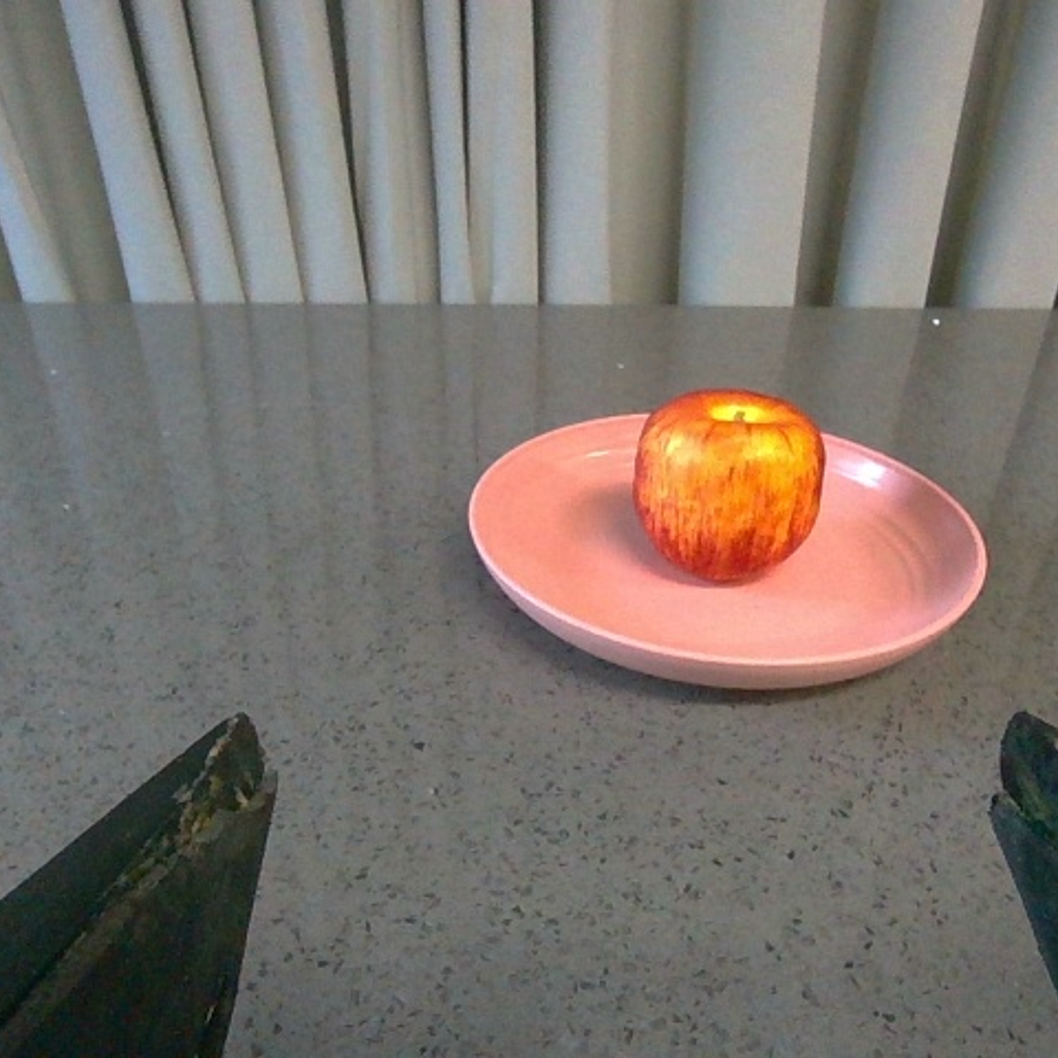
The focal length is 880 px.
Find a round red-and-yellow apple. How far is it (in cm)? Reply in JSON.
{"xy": [730, 461], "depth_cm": 29.3}
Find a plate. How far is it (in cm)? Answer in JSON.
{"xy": [887, 571], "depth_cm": 33.2}
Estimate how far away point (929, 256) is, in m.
0.70
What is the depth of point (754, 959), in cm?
20.1
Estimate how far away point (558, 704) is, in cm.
28.0
